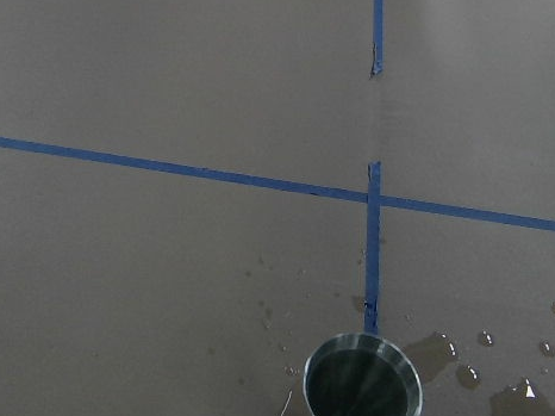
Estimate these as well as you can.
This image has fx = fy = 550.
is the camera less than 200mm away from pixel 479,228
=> no
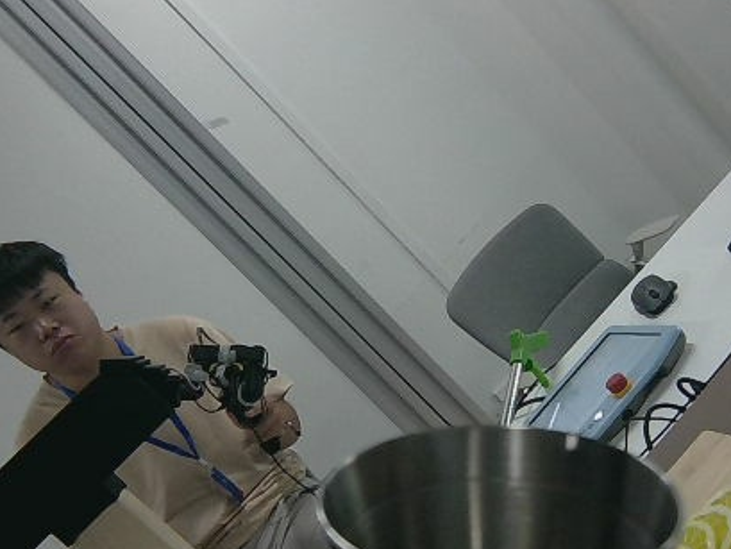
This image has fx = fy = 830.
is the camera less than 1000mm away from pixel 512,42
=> no
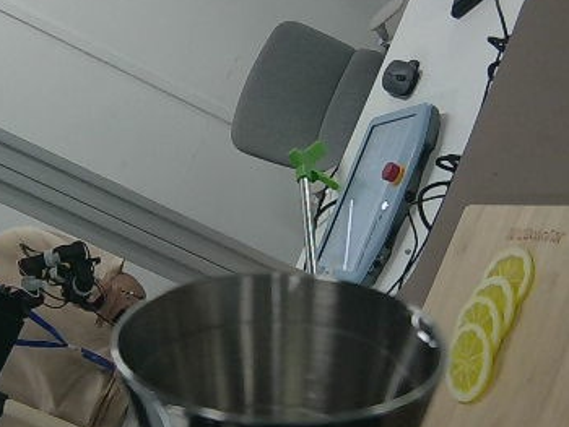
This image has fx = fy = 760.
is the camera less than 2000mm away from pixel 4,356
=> yes
